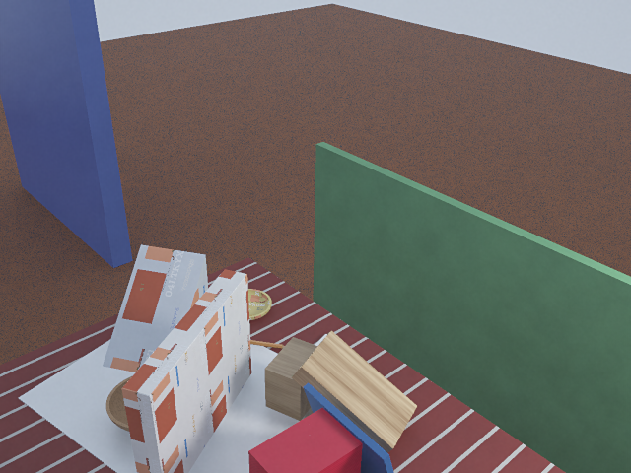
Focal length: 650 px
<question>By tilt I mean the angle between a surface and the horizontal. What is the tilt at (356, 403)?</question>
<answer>30 deg.</answer>
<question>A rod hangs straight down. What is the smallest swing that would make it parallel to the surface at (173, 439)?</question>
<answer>0 deg.</answer>
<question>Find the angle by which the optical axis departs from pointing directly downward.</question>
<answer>59 deg.</answer>
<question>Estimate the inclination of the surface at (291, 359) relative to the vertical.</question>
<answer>90 deg.</answer>
